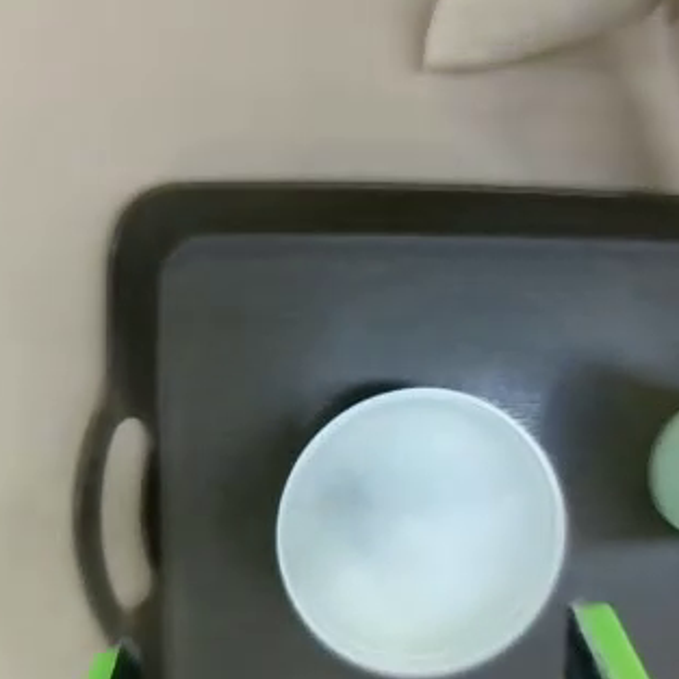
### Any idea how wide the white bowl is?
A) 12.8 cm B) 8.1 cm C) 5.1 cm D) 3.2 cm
A

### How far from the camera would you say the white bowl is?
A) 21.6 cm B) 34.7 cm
B

